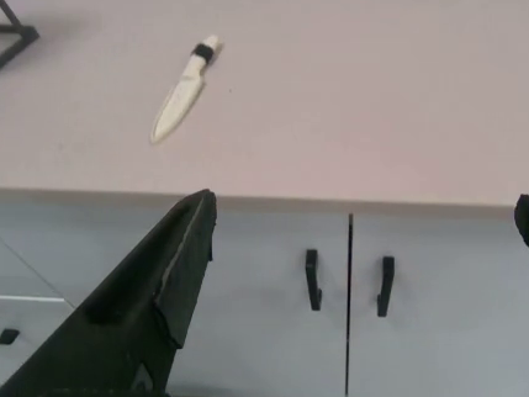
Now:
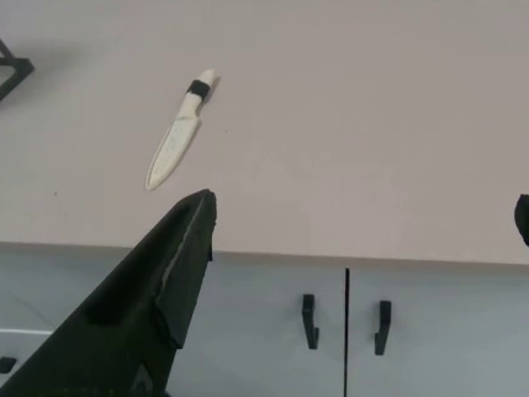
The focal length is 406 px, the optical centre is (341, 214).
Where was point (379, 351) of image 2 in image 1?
[382, 313]
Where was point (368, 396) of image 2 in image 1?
[370, 370]
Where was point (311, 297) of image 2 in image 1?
[314, 253]
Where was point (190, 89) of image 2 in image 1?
[194, 51]
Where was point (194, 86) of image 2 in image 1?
[198, 49]
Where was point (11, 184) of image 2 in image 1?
[17, 137]
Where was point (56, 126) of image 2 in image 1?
[61, 86]
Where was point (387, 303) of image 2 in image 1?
[391, 259]
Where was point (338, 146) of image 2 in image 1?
[341, 102]
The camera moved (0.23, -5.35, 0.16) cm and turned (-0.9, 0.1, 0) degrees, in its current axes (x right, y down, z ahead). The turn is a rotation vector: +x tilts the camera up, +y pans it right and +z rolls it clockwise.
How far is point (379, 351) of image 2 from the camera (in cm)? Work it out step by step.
In image 1: (382, 313)
Lens distortion: small
Corrected for the turn = (382, 313) rotated by (0.9, -0.1, 0) degrees = (381, 306)
Shift in y = 306 - 351 = -45 px
Pixels from centre = 306 - 214 = 92 px
Depth = (focal length × move down - pixels from centre × move ahead) / shift = (406 × (-5.35) - 92 × 0.16) / (-45) = (-2172.1 - 14.72) / (-45) = -2186.82 / (-45) = 48.6 cm
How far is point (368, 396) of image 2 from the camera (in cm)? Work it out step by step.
In image 1: (370, 370)
Lens distortion: small
Corrected for the turn = (370, 370) rotated by (0.9, -0.1, 0) degrees = (369, 363)
Shift in y = 363 - 396 = -33 px
Pixels from centre = 363 - 214 = 149 px
Depth = (focal length × move down - pixels from centre × move ahead) / shift = (406 × (-5.35) - 149 × 0.16) / (-33) = (-2172.1 - 23.84) / (-33) = -2195.94 / (-33) = 66.5 cm
